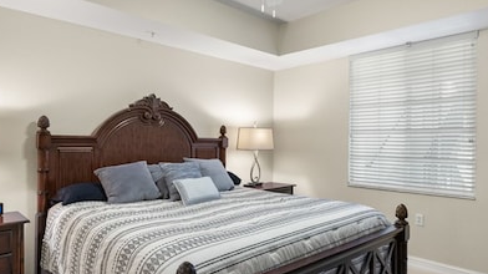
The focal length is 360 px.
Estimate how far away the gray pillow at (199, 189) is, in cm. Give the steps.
Edges: (178, 193), (216, 186)
Actual size ≈ 33.1 cm
Apparent size = √((216 - 178)² + (193 - 186)²) = 39 px
Distance = focal length · actual size / apparent size = 360 · 33.1 / 39 = 305.5 cm
